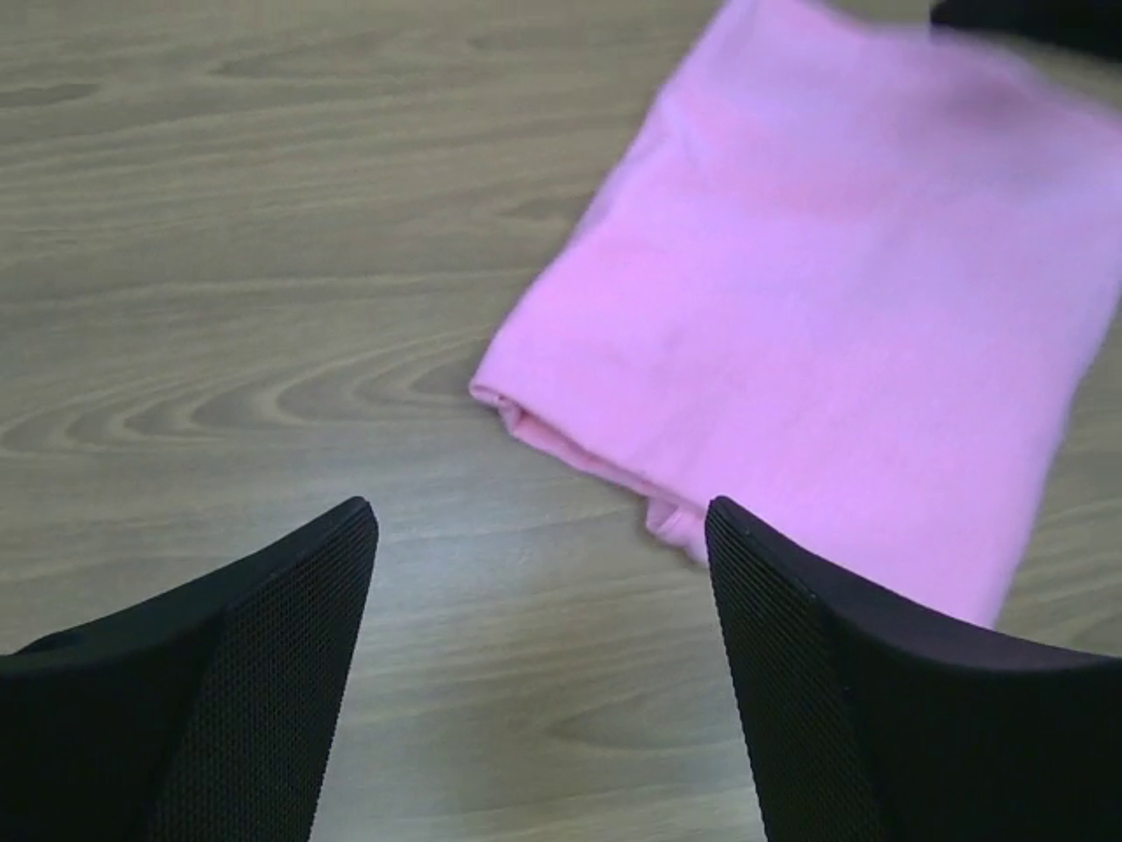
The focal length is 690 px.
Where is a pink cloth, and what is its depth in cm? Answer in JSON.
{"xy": [828, 306], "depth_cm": 29.7}
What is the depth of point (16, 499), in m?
0.274
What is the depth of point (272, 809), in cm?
9.9
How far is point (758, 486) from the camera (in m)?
0.283
